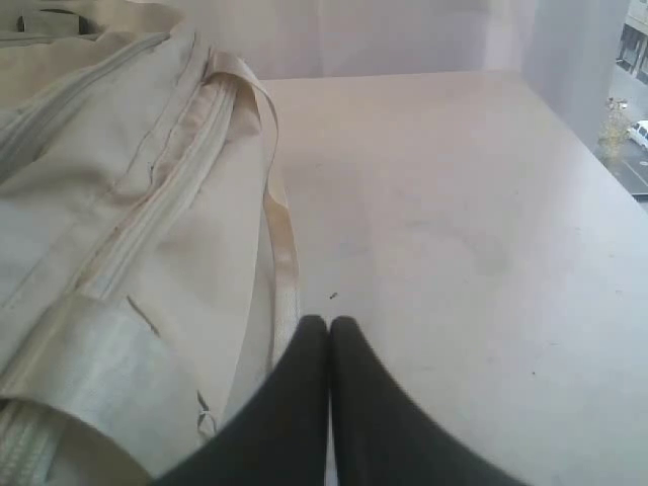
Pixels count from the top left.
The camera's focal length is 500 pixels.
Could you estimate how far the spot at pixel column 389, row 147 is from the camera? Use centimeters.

53.0 cm

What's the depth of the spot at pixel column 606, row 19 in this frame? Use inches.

29.8 in

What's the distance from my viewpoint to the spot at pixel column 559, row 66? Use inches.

31.2 in

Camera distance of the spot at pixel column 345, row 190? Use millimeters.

463 mm

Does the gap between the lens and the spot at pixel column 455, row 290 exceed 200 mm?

yes

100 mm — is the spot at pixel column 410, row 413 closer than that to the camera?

yes

